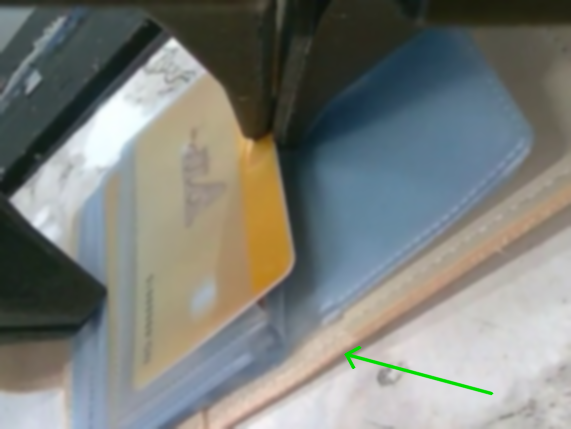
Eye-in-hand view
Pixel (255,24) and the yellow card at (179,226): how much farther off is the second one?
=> 0.080 m
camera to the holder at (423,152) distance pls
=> 0.119 m
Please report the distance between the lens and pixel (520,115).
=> 0.108 m
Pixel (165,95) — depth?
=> 0.215 m
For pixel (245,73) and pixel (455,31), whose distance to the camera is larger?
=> pixel (455,31)
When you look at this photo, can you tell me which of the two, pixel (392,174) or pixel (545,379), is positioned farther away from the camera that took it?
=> pixel (392,174)
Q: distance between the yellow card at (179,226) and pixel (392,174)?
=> 0.061 m
